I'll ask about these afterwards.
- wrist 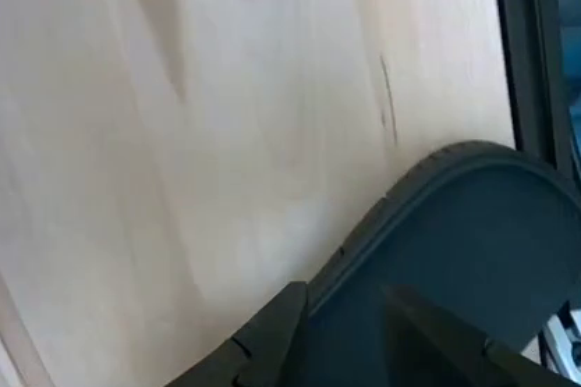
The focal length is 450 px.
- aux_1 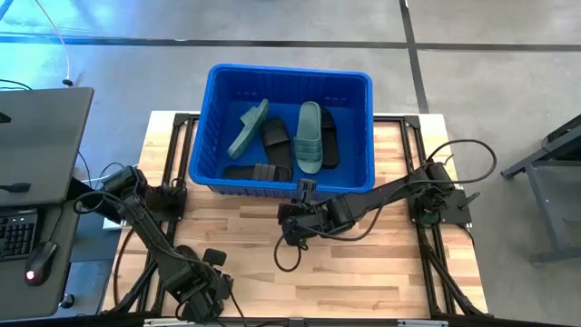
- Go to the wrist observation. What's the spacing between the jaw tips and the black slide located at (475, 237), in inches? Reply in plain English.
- The black slide located at (475, 237) is 3 inches away.
